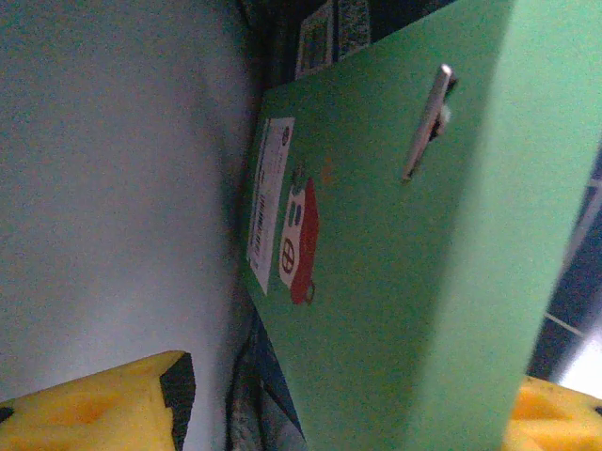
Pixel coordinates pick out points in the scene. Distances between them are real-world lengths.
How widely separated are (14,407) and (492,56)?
95 millimetres

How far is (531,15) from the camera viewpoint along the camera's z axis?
0.05 meters

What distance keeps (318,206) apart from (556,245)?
58 millimetres

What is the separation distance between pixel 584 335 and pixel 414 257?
0.175ft

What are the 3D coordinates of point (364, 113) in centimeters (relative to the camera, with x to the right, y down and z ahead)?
(1.4, -2.6, 8.2)

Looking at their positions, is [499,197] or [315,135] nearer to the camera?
[499,197]

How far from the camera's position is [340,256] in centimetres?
8.2

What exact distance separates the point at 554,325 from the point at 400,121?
61 millimetres

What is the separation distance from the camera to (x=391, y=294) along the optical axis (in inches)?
2.46

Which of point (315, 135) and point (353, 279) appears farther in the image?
point (315, 135)

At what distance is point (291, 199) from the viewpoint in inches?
4.71

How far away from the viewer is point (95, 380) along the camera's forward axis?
0.07m

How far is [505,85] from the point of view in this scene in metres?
0.05

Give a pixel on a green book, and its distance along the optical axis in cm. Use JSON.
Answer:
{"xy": [376, 235], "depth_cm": 7.0}

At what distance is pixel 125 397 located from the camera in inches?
2.67

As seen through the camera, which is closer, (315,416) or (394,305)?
(394,305)

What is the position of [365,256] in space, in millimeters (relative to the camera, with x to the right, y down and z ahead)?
(13, 5, 73)

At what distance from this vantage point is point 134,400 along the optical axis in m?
0.07
